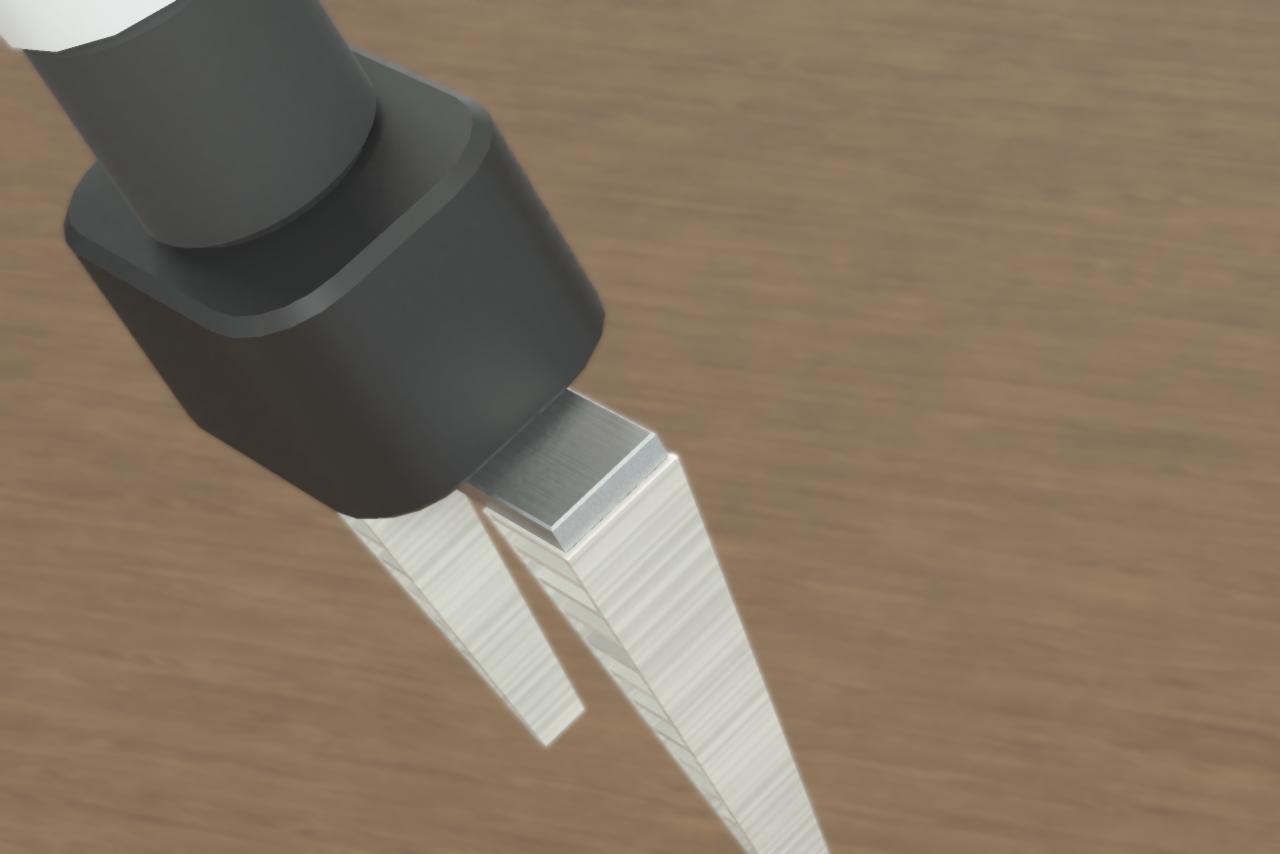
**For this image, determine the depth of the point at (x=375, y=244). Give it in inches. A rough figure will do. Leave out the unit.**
25

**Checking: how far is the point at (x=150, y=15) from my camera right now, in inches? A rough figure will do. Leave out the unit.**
25

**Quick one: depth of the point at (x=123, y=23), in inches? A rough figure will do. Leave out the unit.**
25

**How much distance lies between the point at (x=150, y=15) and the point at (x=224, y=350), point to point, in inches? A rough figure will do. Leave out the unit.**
2

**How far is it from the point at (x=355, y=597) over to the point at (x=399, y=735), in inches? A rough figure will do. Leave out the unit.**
6

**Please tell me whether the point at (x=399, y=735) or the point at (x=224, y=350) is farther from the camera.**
point at (x=399, y=735)

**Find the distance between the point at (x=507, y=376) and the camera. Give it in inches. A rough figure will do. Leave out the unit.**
26

